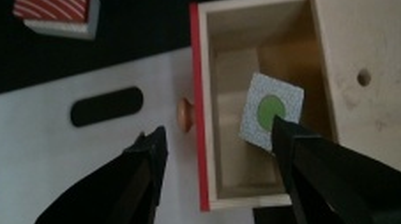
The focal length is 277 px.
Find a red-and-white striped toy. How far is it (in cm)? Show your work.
Location: (57, 6)
Edge pixels: (12, 5), (97, 14)
Size in pixels = √((97 − 12)² + (14 − 5)²) = 85 px
Real size ≈ 9.4 cm
Depth = focal length × real size / size in pixels = 277 × 9.4 / 85 = 30.6 cm
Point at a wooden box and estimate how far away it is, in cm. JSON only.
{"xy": [377, 20], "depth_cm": 19.1}
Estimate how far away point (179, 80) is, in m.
0.313
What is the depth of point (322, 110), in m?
0.295
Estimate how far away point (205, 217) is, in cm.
29.0
